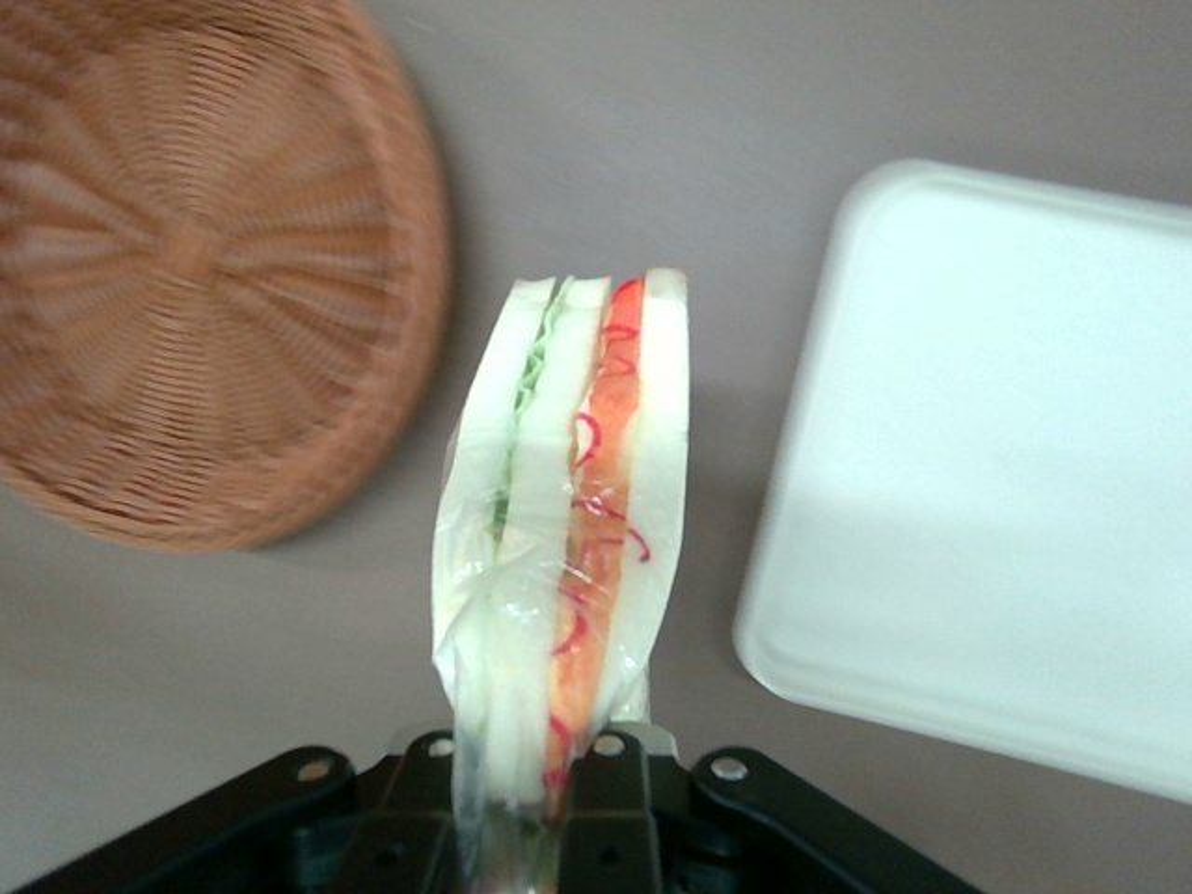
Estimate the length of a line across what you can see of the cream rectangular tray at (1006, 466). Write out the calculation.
Physical size ≈ 27.6 cm
Edge pixels: (954, 743), (1094, 192)
Size in pixels = √((1094 − 954)² + (743 − 192)²) = 569 px
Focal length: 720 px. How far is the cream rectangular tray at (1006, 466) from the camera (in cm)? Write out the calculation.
Depth = focal length × physical size ÷ size in pixels = 720 × 27.6 ÷ 569 = 34.9 cm
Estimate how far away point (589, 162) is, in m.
0.35
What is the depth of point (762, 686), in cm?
38.0
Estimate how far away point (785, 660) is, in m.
0.38
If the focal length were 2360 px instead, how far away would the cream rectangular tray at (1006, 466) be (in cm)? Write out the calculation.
Depth = focal length × physical size ÷ size in pixels = 2360 × 27.6 ÷ 569 = 114.5 cm
